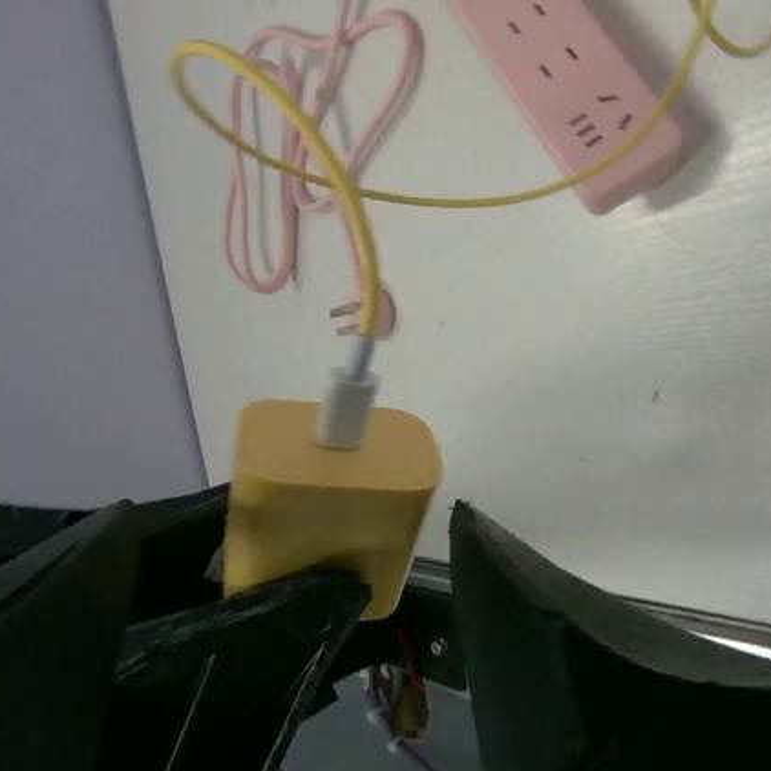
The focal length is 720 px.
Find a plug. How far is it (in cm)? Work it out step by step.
Position in the image: (329, 485)
Endpoints: (231, 495), (423, 519)
Size in the image = sqrt((423 - 231)^2 + (519 - 495)^2) = 193 px
True size ≈ 4.0 cm
Depth = focal length * true size / size in the image = 720 * 4.0 / 193 = 14.9 cm
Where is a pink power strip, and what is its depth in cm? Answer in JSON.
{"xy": [576, 92], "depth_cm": 31.5}
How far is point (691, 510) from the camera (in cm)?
34.8
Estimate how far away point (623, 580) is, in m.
0.39
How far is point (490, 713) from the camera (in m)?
0.12
